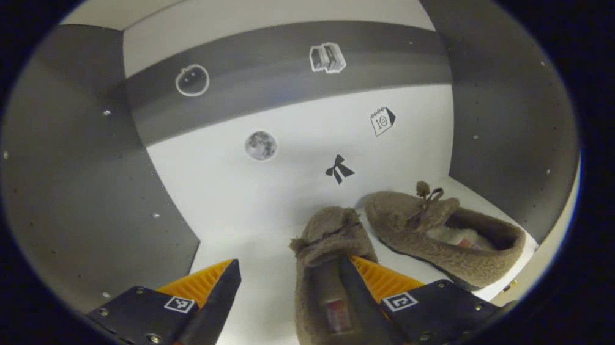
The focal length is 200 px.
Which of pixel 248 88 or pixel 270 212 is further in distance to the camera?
pixel 270 212

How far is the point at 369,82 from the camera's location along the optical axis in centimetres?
22.6

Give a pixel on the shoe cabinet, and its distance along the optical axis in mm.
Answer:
(234, 204), 270 mm

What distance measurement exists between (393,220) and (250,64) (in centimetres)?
27.6

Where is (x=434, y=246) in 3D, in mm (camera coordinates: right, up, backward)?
(145, -95, -171)

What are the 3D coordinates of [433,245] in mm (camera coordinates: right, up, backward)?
(144, -93, -172)

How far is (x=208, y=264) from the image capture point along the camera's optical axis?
25.0 centimetres

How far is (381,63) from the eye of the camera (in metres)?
0.216

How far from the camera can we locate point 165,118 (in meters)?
0.190

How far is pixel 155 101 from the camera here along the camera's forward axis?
0.176 m

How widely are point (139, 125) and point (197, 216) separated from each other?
18.1cm

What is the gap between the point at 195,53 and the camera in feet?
0.533

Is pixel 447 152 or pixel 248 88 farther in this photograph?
pixel 447 152

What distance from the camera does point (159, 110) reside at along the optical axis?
183 mm

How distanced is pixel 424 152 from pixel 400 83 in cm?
14.3

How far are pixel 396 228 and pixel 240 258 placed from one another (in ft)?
0.750

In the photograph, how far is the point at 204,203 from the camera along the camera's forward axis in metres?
0.259

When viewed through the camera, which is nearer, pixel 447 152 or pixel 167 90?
pixel 167 90
